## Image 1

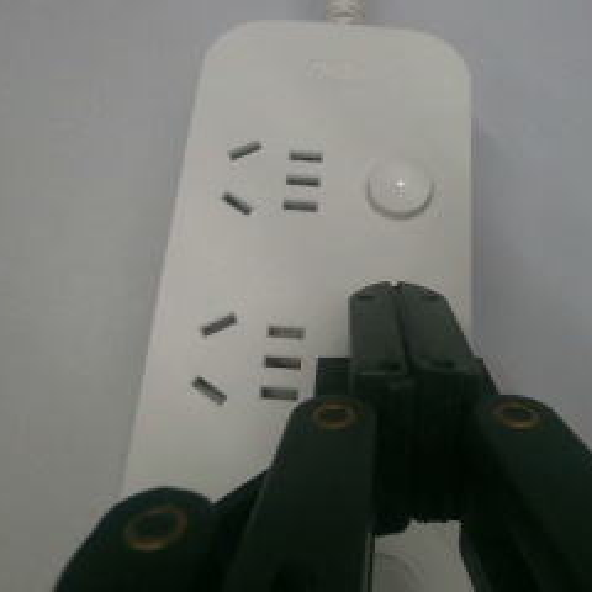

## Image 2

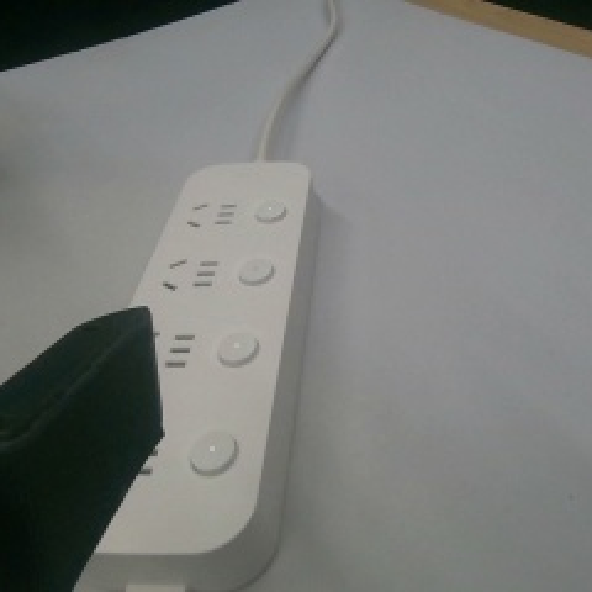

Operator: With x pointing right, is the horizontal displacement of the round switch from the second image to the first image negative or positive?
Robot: Positive.
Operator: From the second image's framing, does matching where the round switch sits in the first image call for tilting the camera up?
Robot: No.
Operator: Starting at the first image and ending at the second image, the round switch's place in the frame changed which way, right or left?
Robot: Left.
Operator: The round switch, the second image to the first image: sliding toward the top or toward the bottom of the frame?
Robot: Toward the top.
